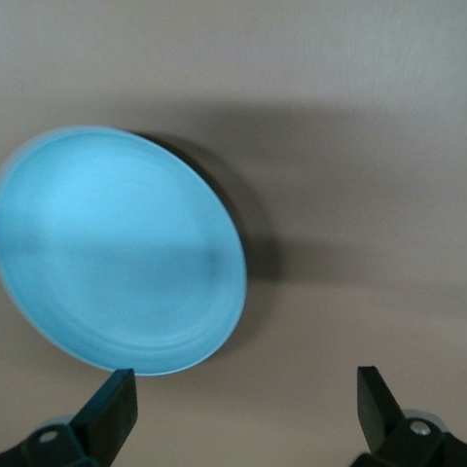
[INFO] width of the blue plate in scene: 21.1 cm.
[INFO] the blue plate depth: 30.3 cm.
